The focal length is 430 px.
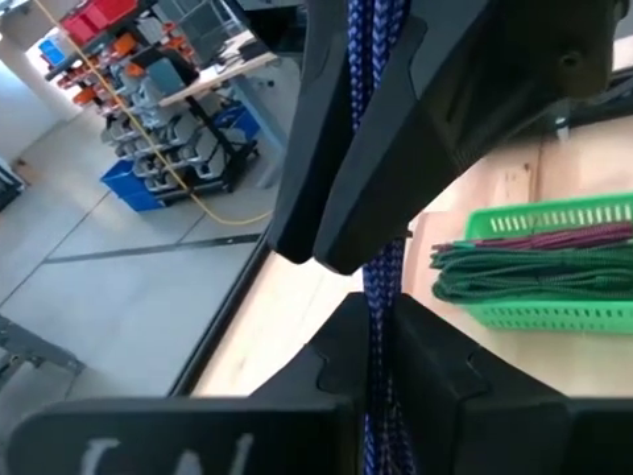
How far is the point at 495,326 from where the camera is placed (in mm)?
378

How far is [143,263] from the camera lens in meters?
3.15

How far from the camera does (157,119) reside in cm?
287.2

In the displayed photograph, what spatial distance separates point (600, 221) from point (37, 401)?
120.61 inches

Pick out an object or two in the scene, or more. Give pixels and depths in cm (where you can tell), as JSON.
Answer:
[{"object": "cable", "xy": [376, 285]}, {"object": "green basket", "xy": [550, 264], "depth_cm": 32.9}]

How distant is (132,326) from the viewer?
8.516 feet

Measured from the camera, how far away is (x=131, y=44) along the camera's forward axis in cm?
266.0

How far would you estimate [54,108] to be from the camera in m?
4.92

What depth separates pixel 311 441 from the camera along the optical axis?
0.04 metres

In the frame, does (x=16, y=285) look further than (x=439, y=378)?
Yes

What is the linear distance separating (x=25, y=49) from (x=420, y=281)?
5.57 meters

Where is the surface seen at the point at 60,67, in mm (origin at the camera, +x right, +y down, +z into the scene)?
(-1727, -1144, 2978)

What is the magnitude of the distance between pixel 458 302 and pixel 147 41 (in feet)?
9.47

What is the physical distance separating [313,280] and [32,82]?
542.6 centimetres

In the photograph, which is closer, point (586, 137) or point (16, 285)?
point (586, 137)

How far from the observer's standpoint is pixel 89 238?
4166 millimetres

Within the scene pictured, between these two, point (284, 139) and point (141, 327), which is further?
point (284, 139)

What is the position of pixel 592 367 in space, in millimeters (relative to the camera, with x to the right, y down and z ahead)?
(213, 100, 313)
